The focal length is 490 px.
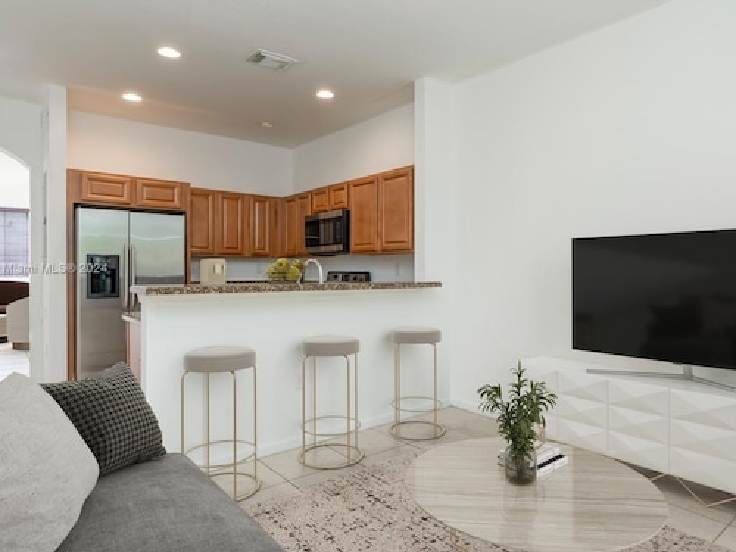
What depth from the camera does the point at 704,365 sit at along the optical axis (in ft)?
8.37

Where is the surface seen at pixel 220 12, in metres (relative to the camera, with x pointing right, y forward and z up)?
(-0.91, 3.08, 1.64)

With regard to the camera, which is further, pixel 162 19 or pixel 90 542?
pixel 162 19

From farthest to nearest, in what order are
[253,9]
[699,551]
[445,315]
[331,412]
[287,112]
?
[287,112] → [445,315] → [331,412] → [253,9] → [699,551]

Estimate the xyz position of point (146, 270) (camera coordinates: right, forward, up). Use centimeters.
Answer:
(-216, 494, 6)

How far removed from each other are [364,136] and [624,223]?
10.2 feet

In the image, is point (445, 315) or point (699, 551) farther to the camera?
point (445, 315)

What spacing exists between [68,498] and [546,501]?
1443 millimetres

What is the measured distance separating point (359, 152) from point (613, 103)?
2897mm

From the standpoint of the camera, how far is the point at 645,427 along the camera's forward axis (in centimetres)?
261

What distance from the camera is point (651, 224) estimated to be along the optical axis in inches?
119

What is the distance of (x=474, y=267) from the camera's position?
4.21 meters

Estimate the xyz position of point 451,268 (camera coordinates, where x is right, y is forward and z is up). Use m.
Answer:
(0.74, 4.36, 0.07)

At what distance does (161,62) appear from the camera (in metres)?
3.85

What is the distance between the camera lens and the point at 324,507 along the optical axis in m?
2.53

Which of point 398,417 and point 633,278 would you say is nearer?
point 633,278

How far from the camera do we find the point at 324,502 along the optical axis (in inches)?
102

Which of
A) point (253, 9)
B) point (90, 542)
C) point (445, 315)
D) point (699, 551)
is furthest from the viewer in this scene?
point (445, 315)

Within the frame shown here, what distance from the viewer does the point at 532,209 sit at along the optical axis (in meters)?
3.73

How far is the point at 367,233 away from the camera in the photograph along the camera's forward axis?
500cm

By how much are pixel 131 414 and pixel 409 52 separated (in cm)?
303

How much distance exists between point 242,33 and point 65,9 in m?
1.04

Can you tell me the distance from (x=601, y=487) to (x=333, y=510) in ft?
4.36
